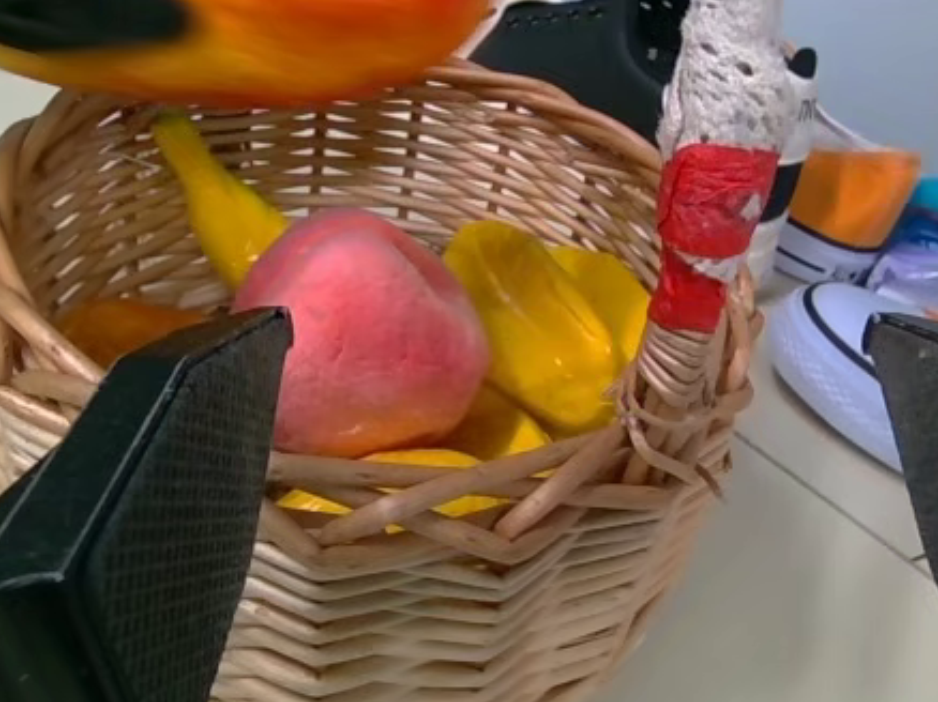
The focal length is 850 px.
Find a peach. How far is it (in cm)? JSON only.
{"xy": [388, 364], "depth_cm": 20.6}
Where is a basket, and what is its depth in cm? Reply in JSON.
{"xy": [388, 658], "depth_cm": 16.2}
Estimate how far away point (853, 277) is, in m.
0.42
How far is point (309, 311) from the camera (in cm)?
20.3
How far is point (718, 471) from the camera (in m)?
0.18
